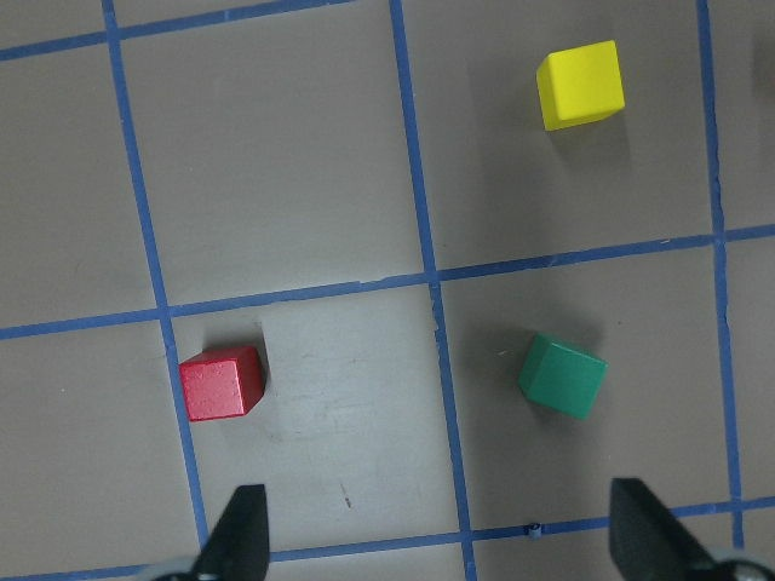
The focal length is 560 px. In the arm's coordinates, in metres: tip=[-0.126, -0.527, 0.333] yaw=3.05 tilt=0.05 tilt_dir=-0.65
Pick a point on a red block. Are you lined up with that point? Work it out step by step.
Red block: pixel (222, 380)
Spot straight below the gripper: (422, 328)
Gap right in the image ≈ -0.163 m
Gap up in the image ≈ -0.036 m
Image right, in the arm's axes = (cos(yaw), sin(yaw)) = (cos(3.05), sin(3.05)) = (-0.996, 0.091)
Image up, in the arm's axes = (-sin(yaw), cos(yaw)) = (-0.091, -0.996)
Move = gap right · image right + gap up · image up = -0.163 · (-0.996, 0.091) + (-0.036) · (-0.091, -0.996) = (0.166, 0.021) m
Goal = tip + move = (-0.126, -0.527) + (0.166, 0.021) = (0.040, -0.506) m
Distance to move = √(0.166² + 0.021²) = 0.167 m
Lined up (within 0.02 m)? 0.167 ≥ 0.02, so no
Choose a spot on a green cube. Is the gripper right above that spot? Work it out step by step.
Green cube: pixel (561, 378)
Spot straight below the gripper: (422, 328)
Gap right in the image ≈ 0.111 m
Gap up in the image ≈ -0.035 m
Image right, in the arm's axes = (cos(yaw), sin(yaw)) = (cos(3.05), sin(3.05)) = (-0.996, 0.091)
Image up, in the arm's axes = (-sin(yaw), cos(yaw)) = (-0.091, -0.996)
Move = gap right · image right + gap up · image up = 0.111 · (-0.996, 0.091) + (-0.035) · (-0.091, -0.996) = (-0.107, 0.045) m
Goal = tip + move = (-0.126, -0.527) + (-0.107, 0.045) = (-0.233, -0.482) m
Distance to move = √((-0.107)² + 0.045²) = 0.116 m
Lined up (within 0.02 m)? 0.116 ≥ 0.02, so no
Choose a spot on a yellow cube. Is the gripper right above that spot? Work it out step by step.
Yellow cube: pixel (579, 79)
Spot straight below the gripper: (422, 328)
Gap right in the image ≈ 0.119 m
Gap up in the image ≈ 0.197 m
Image right, in the arm's axes = (cos(yaw), sin(yaw)) = (cos(3.05), sin(3.05)) = (-0.996, 0.091)
Image up, in the arm's axes = (-sin(yaw), cos(yaw)) = (-0.091, -0.996)
Move = gap right · image right + gap up · image up = 0.119 · (-0.996, 0.091) + 0.197 · (-0.091, -0.996) = (-0.136, -0.185) m
Goal = tip + move = (-0.126, -0.527) + (-0.136, -0.185) = (-0.262, -0.712) m
Distance to move = √((-0.136)² + (-0.185)²) = 0.230 m
Lined up (within 0.02 m)? 0.230 ≥ 0.02, so no
